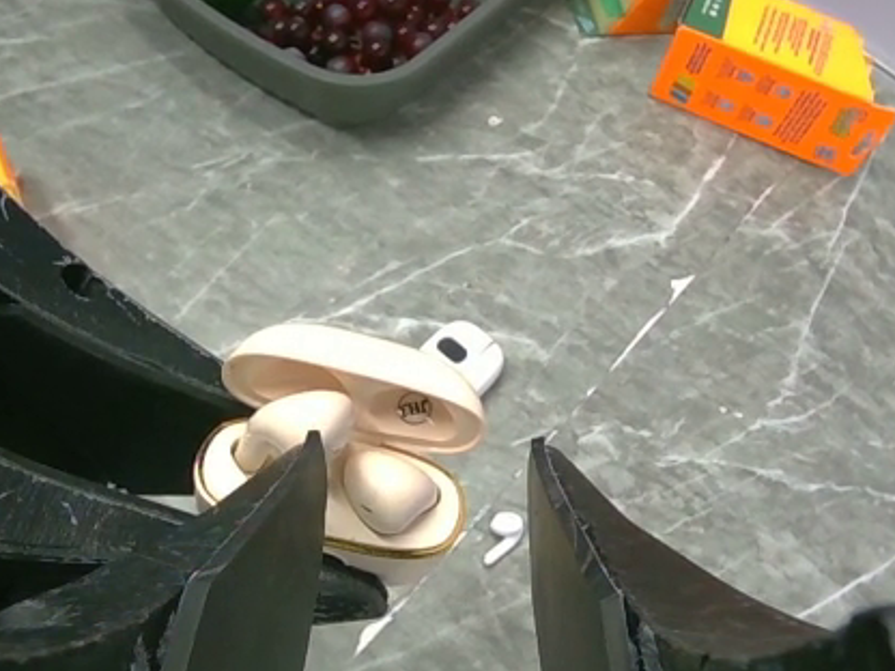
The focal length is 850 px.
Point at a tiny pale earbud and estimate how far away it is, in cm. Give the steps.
Pixel: (390, 493)
Endpoints: (350, 453), (416, 519)
Size in pixels = sqrt((416 - 350)^2 + (519 - 453)^2) = 93 px
Actual size ≈ 1.8 cm
Depth = focal length * actual size / size in pixels = 850 * 1.8 / 93 = 16.5 cm
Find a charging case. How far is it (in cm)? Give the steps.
Pixel: (420, 409)
Endpoints: (312, 326), (449, 547)
Size in pixels = sqrt((449 - 312)^2 + (547 - 326)^2) = 260 px
Actual size ≈ 5.1 cm
Depth = focal length * actual size / size in pixels = 850 * 5.1 / 260 = 16.7 cm
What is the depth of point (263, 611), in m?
0.10
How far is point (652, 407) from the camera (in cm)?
52.2
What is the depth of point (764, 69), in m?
0.58
